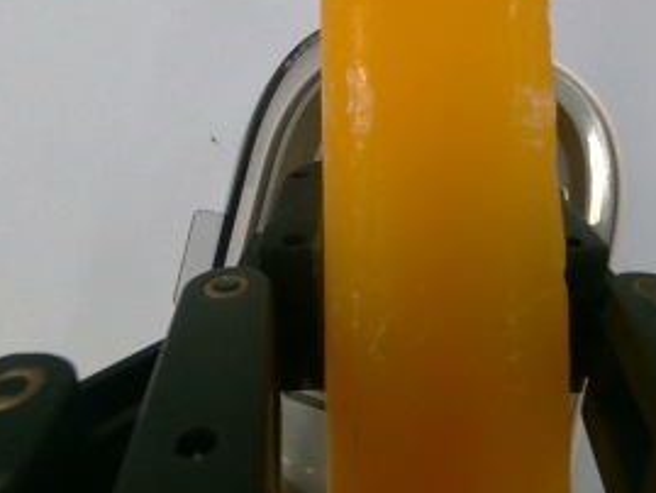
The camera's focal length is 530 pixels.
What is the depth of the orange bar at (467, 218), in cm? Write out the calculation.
True size ~ 3.4 cm
Edge pixels: (324, 220), (558, 218)
Apparent size = sqrt((558 - 324)**2 + (220 - 218)**2) = 234 px
Distance = focal length * true size / apparent size = 530 * 3.4 / 234 = 7.7 cm
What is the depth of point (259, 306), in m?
0.072
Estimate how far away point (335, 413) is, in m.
0.075
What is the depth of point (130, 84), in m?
0.173
